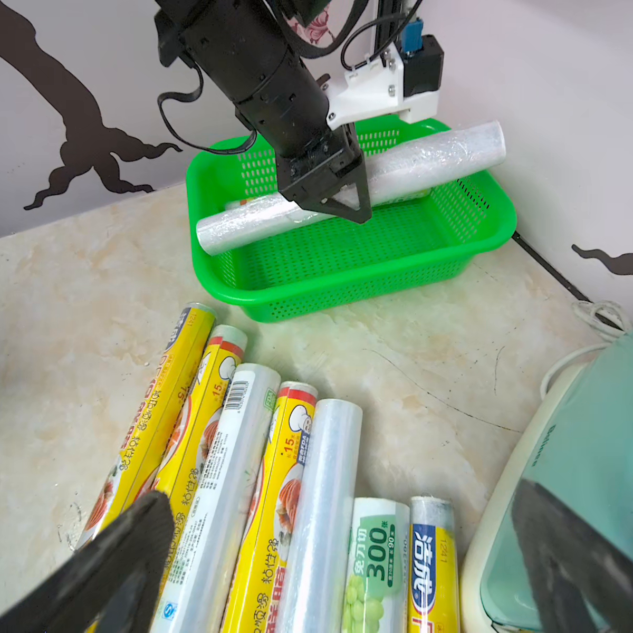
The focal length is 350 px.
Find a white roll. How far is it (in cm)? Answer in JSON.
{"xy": [316, 568], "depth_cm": 27.2}
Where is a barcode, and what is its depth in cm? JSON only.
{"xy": [239, 387], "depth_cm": 34.5}
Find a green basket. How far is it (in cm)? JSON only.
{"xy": [291, 288], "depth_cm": 36.5}
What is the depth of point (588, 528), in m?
0.08
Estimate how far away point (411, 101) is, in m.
0.28
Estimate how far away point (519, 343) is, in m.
0.43
